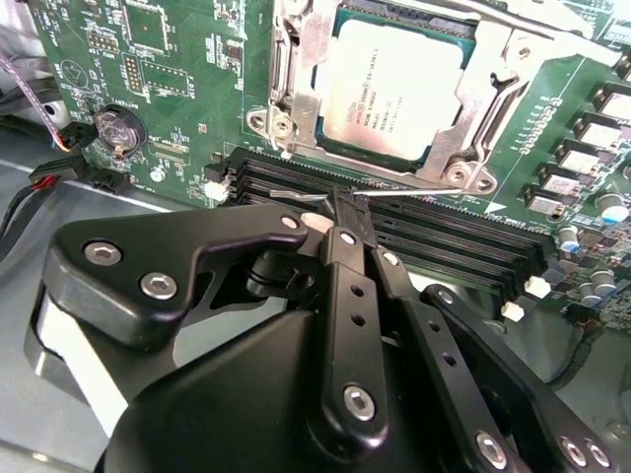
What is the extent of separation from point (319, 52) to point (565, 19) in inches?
2.79

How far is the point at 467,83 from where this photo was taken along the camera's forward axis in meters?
0.121

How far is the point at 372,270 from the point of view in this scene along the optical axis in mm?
123

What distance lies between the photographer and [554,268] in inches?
5.88

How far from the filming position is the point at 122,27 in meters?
0.146

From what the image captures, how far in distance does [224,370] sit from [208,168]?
110 mm

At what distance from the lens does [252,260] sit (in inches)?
4.30

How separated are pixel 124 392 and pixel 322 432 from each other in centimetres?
3.2

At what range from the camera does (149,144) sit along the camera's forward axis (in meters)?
0.185

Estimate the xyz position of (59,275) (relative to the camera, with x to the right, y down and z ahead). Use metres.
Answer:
(-0.046, 0.007, 0.069)

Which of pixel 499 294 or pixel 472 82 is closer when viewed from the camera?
pixel 472 82

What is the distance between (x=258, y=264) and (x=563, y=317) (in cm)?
16.8

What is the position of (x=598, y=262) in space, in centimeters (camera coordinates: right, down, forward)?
(12.2, 1.2, 16.5)

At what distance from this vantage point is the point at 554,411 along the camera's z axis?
0.085m

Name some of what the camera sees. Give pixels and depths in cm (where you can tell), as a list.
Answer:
- silvery cpu cover (484,91): 12.2 cm
- coin battery (118,129): 17.6 cm
- thin wire locking lever (415,192)

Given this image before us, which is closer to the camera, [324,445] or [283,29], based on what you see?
[324,445]

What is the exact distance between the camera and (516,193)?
152mm

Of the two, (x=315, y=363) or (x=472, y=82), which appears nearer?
(x=315, y=363)
